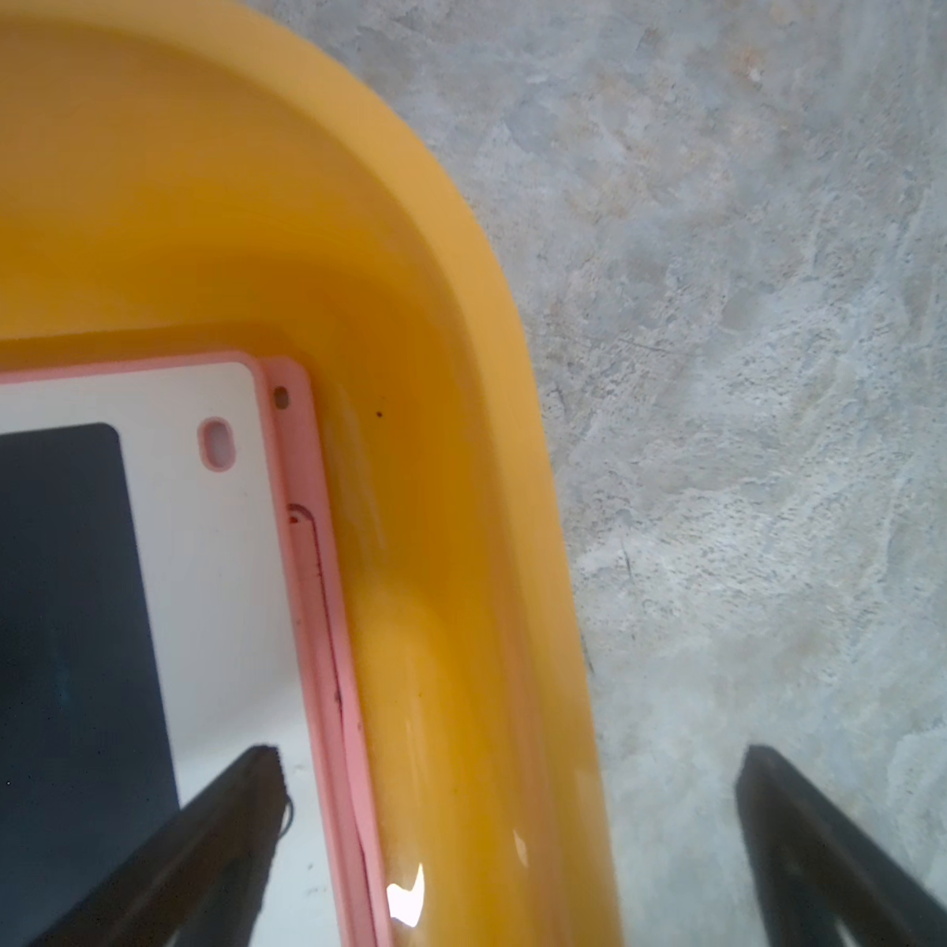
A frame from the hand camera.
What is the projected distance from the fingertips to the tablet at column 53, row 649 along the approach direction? 1.6 centimetres.
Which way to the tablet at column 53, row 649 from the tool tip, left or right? Left.
